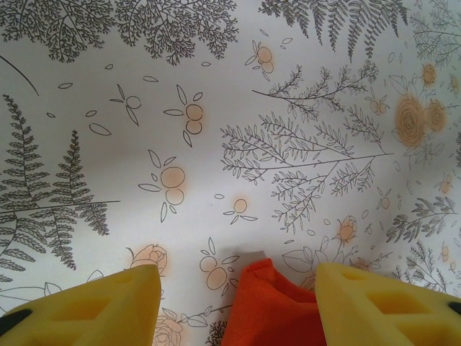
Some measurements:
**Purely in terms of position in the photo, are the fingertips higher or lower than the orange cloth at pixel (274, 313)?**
higher

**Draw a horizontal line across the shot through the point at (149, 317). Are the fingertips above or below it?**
above

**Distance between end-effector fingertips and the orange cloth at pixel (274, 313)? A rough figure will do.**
~6 cm

